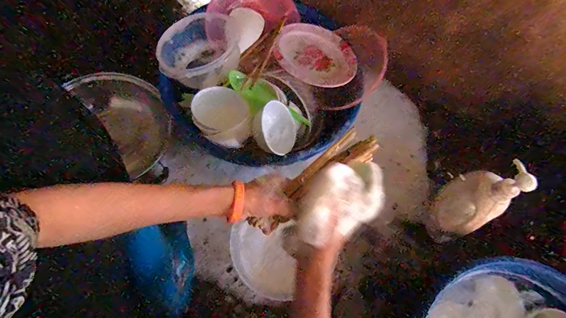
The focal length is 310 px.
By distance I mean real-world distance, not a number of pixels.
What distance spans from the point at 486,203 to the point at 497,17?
40.2cm

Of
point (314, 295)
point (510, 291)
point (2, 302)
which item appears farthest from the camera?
point (510, 291)

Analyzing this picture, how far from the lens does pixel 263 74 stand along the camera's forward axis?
68.7cm

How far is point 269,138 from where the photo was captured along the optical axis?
2.160 feet

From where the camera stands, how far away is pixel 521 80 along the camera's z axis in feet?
2.20

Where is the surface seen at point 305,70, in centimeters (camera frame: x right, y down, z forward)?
(5.2, -20.4, 70.6)

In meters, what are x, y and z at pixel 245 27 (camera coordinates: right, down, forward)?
(-0.087, -0.309, 0.724)

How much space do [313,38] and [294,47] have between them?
0.170 feet

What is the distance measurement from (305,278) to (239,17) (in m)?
0.60

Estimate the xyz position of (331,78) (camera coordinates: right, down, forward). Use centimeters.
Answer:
(11.0, -18.2, 69.1)

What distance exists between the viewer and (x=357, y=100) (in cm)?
66.0

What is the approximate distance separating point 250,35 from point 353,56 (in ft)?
0.80

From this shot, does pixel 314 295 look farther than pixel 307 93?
No

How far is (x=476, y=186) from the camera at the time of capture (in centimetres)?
66.7

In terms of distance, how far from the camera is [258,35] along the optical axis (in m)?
0.73

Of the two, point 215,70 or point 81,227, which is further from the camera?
point 215,70

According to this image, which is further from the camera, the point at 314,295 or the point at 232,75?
the point at 232,75

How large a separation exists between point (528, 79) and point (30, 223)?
2.890 feet

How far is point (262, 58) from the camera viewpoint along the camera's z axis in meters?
0.71

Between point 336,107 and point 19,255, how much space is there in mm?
570

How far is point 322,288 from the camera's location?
0.41 meters

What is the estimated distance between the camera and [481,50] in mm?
693

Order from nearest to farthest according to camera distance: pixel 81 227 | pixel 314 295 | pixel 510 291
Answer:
1. pixel 81 227
2. pixel 314 295
3. pixel 510 291
